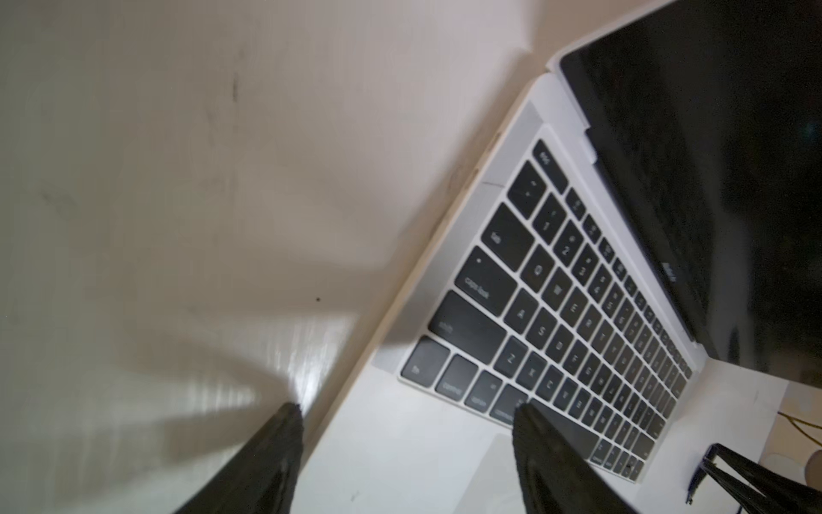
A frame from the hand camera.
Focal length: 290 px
<question>Are my fingertips within 4 cm of the laptop?</question>
<answer>No</answer>
